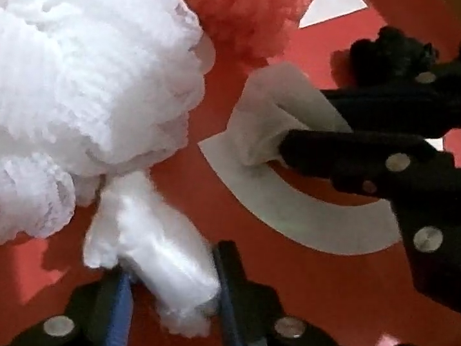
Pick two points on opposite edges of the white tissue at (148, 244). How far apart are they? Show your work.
True span ≈ 3.9 cm
Endpoints: (99, 206), (217, 298)
Apparent span = √((217 − 99)² + (298 − 206)²) = 150 px
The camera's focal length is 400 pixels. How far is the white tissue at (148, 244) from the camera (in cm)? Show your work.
Depth = focal length × true span ÷ apparent span = 400 × 3.9 ÷ 150 = 10.4 cm
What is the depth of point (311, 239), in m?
0.141
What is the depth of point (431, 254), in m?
0.071
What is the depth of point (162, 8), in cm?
10.5
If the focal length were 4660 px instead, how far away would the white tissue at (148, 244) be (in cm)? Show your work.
Depth = focal length × true span ÷ apparent span = 4660 × 3.9 ÷ 150 = 121.2 cm
